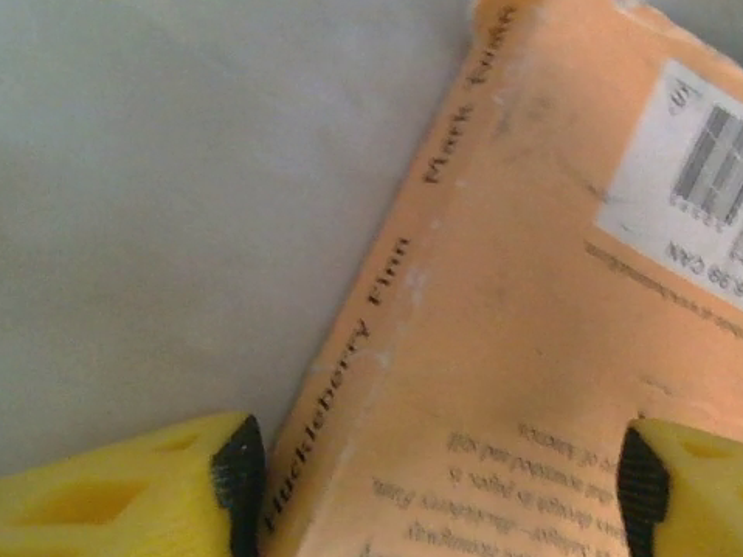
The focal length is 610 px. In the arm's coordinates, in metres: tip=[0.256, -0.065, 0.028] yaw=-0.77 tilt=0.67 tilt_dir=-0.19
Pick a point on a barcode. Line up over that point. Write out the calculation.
Barcode: pixel (728, 157)
Where the gripper would land: (441, 446)
Error right in the image ≈ 0.048 m
Error up in the image ≈ 0.045 m
Image right, in the arm's axes = (cos(yaw), sin(yaw)) = (cos(-0.77), sin(-0.77)) = (0.718, -0.696)
Image up, in the arm's axes = (-sin(yaw), cos(yaw)) = (0.696, 0.718)
Move = error right × image right + error up × image up = 0.048 × (0.718, -0.696) + 0.045 × (0.696, 0.718) = (0.066, -0.001) m
Target = tip + move = (0.256, -0.065) + (0.066, -0.001) = (0.322, -0.066) m
Distance to move = √(0.066² + (-0.001)²) = 0.066 m
Lined up before moving (within 0.02 m)? 0.066 ≥ 0.02, so no
